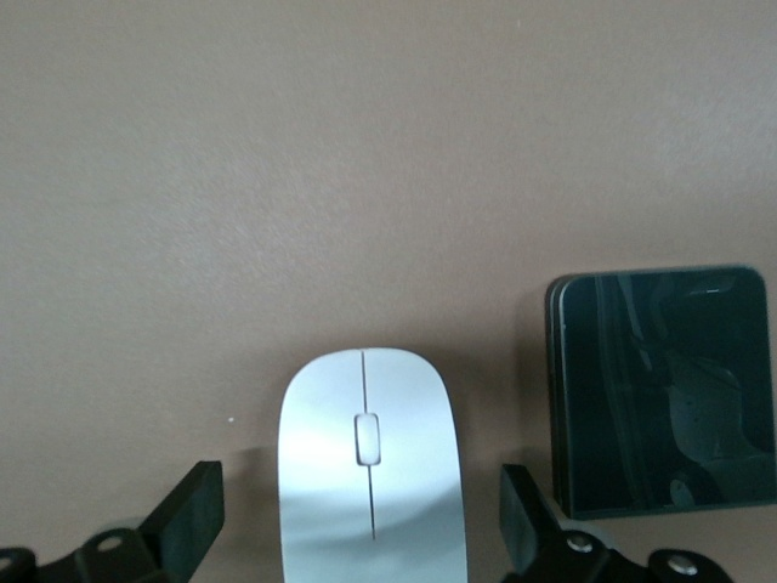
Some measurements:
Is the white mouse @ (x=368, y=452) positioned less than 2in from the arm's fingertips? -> yes
